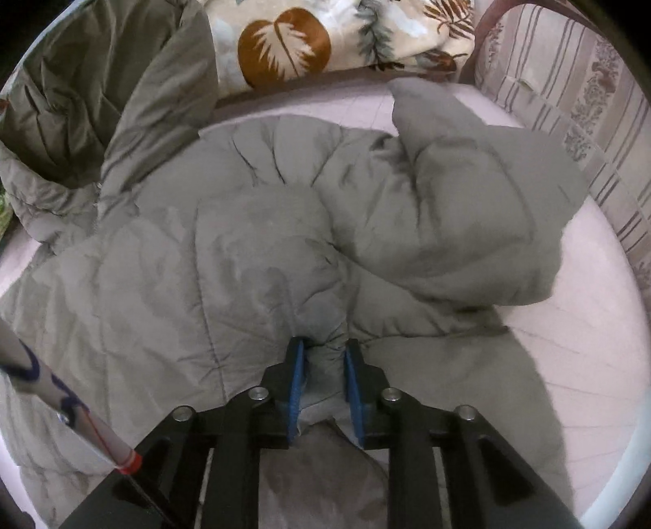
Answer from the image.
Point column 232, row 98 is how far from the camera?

About 242 mm

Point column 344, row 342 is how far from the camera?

About 113 mm

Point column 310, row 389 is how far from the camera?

About 108 mm

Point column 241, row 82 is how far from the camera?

About 224 mm

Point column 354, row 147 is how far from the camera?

About 164 mm

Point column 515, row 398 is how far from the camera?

About 90 mm

